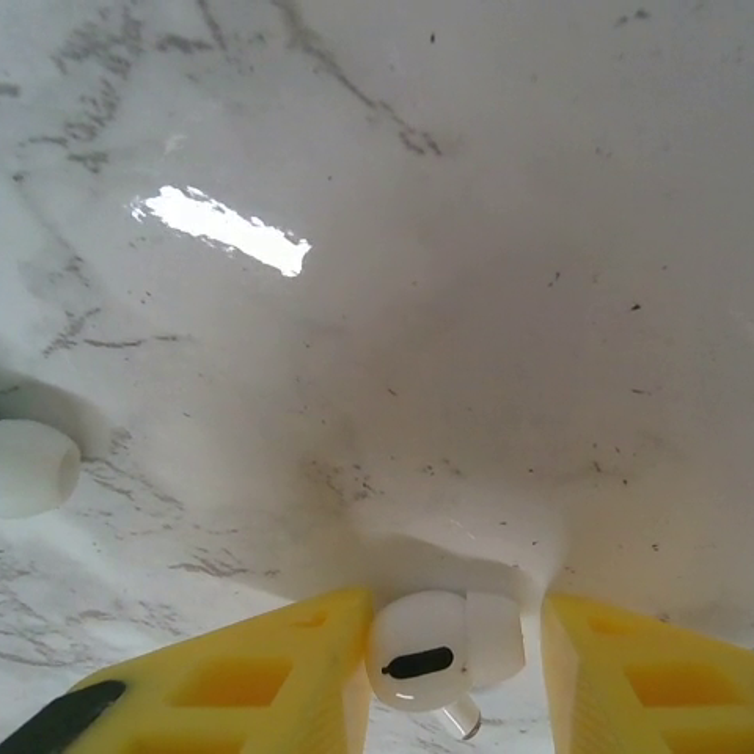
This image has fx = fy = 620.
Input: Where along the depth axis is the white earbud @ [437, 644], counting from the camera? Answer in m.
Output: 0.081 metres
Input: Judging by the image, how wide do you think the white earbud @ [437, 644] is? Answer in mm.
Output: 20 millimetres
